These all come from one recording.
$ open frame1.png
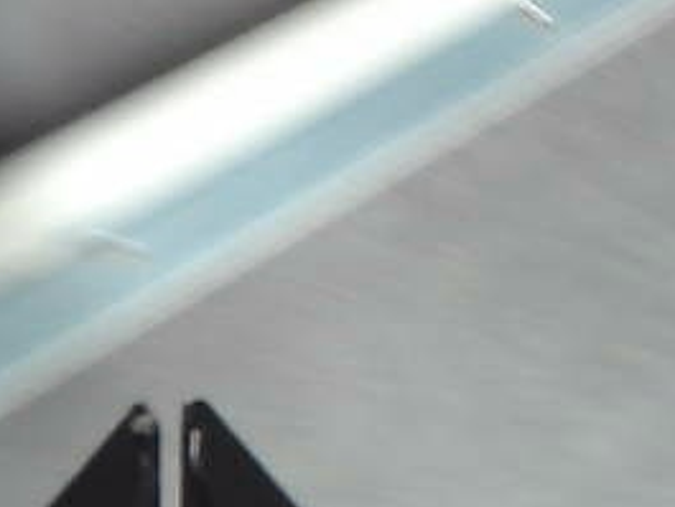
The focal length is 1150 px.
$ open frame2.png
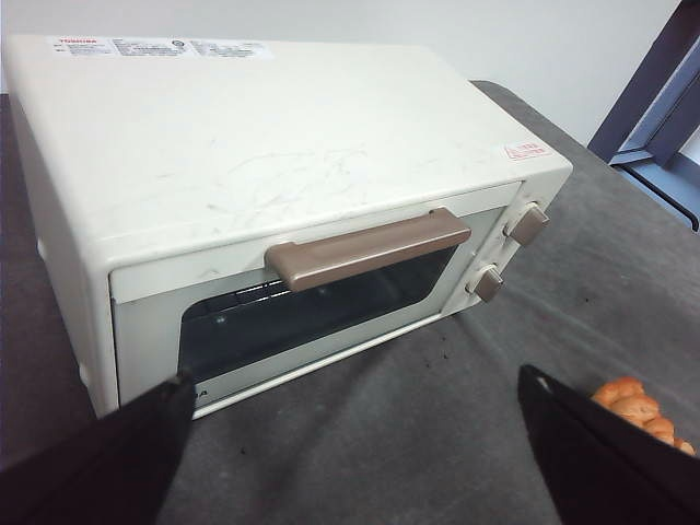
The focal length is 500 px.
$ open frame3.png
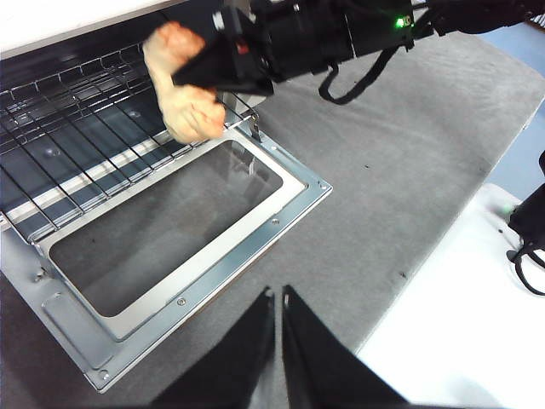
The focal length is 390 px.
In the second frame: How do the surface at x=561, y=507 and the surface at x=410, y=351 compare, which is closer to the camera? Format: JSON {"result": "surface at x=561, y=507"}
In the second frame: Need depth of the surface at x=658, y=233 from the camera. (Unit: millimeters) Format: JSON {"result_mm": 810}
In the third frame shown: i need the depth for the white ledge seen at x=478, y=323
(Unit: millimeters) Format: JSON {"result_mm": 420}
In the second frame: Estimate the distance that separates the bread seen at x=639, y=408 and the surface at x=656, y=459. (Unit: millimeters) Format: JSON {"result_mm": 434}
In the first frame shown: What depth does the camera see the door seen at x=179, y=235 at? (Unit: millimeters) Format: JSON {"result_mm": 246}
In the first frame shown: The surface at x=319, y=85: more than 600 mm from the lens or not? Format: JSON {"result": false}
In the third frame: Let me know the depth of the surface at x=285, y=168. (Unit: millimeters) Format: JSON {"result_mm": 436}
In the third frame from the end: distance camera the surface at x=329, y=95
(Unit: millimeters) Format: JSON {"result_mm": 269}
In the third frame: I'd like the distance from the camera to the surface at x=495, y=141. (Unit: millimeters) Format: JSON {"result_mm": 618}
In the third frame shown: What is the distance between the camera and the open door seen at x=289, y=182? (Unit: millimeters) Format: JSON {"result_mm": 427}
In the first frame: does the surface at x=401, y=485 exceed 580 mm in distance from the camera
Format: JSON {"result": false}
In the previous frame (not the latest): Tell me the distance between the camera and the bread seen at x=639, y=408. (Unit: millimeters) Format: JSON {"result_mm": 445}
